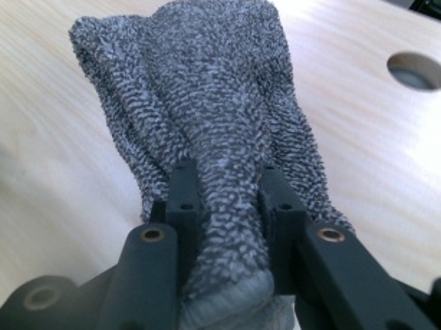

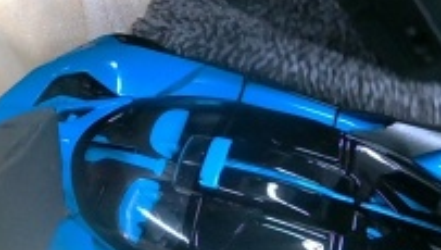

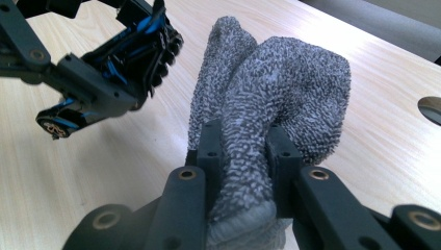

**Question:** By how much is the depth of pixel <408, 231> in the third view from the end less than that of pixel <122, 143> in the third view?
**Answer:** 3.9 cm.

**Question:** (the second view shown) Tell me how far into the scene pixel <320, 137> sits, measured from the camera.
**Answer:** Approximately 10.5 cm.

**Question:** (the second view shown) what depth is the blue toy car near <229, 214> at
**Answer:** Approximately 9.2 cm.

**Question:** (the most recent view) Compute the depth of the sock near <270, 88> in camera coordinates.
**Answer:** Approximately 9.5 cm.

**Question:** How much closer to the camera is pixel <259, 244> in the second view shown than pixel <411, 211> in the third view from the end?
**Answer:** 11.8 cm.

